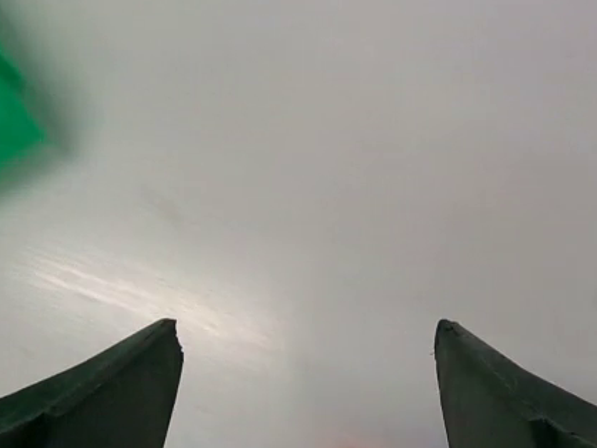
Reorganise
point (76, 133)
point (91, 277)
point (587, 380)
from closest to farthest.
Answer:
1. point (587, 380)
2. point (91, 277)
3. point (76, 133)

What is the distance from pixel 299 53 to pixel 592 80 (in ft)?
0.591

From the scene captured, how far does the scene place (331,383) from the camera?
0.308m

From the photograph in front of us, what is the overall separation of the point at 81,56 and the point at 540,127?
288 mm

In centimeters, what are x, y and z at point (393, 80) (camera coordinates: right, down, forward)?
(5.9, -8.8, 34.7)

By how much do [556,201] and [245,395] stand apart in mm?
212

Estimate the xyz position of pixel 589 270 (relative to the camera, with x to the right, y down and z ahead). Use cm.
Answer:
(16.7, 2.6, 31.1)

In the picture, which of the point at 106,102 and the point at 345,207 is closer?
the point at 345,207

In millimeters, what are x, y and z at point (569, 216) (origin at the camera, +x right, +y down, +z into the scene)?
(158, -5, 319)

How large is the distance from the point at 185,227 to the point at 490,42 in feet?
0.719

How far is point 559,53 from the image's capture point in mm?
343

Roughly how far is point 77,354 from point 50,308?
0.032 m

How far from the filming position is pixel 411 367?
30.6cm

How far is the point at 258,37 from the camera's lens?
0.361 m

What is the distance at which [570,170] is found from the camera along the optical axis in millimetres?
325

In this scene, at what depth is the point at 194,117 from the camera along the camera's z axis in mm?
351

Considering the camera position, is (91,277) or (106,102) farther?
(106,102)

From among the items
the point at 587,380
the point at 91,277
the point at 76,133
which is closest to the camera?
the point at 587,380

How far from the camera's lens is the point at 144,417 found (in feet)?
0.392

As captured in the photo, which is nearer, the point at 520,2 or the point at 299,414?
the point at 299,414

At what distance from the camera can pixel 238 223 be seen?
0.334 m

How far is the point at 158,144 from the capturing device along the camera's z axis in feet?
1.145

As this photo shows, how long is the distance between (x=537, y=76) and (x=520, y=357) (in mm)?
171
